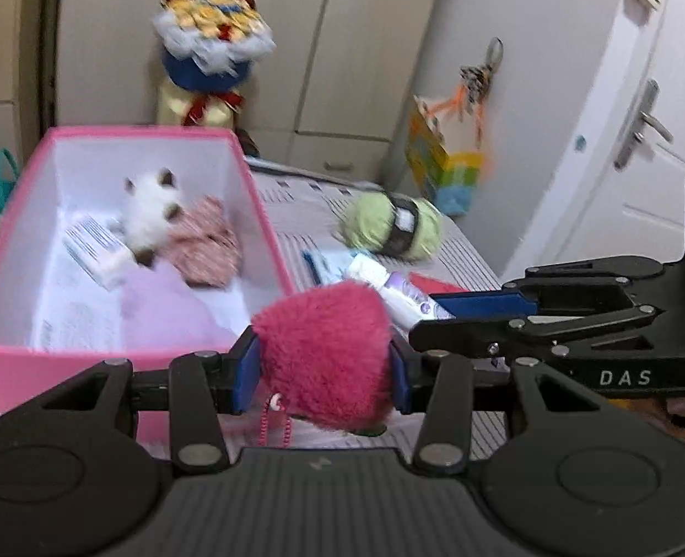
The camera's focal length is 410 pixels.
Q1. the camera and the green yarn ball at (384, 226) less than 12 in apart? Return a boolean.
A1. false

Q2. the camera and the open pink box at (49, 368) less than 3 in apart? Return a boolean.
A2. false

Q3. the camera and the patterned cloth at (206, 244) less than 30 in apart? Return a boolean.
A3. true

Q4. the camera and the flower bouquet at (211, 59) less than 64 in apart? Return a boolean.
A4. true

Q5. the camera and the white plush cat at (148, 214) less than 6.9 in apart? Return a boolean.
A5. false

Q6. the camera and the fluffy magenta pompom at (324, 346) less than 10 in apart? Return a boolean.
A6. true

